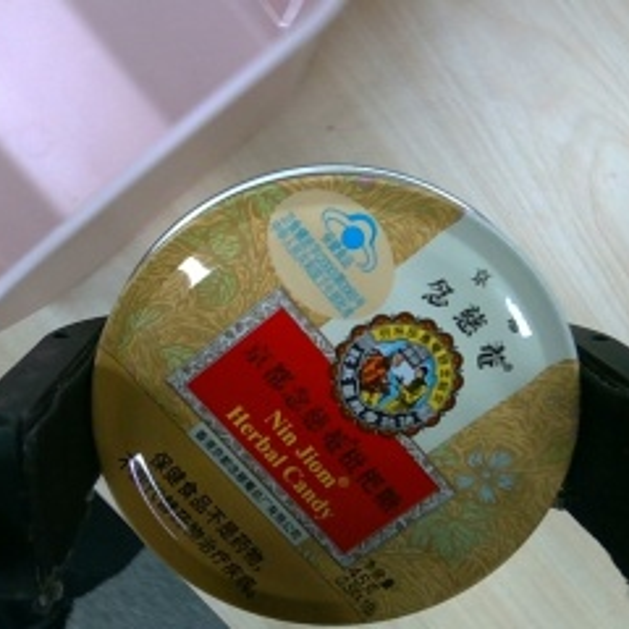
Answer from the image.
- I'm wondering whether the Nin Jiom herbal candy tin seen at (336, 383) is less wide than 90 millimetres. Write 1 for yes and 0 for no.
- 1
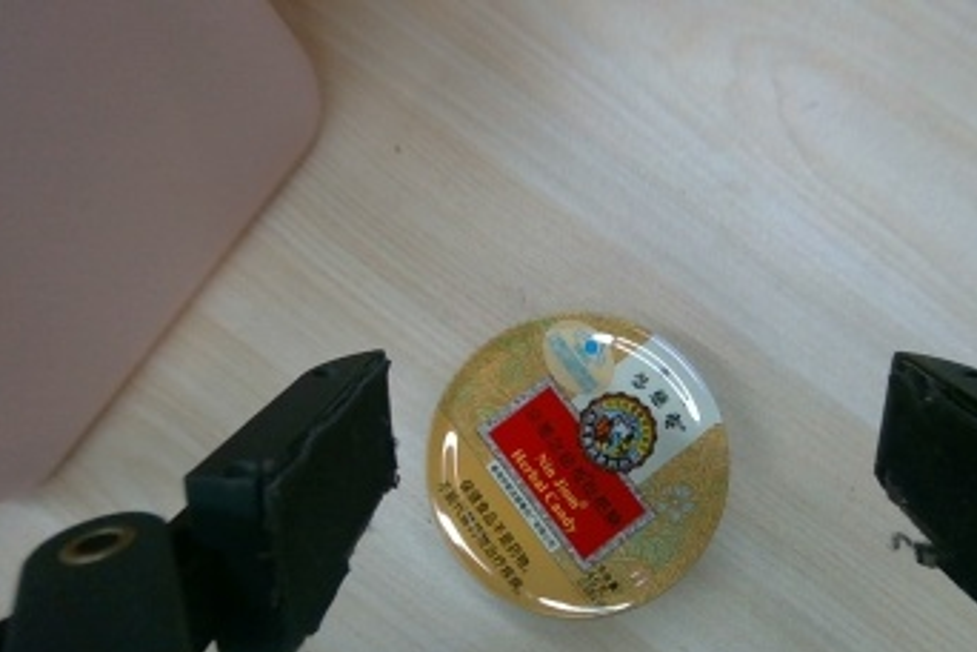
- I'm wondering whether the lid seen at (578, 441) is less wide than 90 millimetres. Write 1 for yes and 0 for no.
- 1
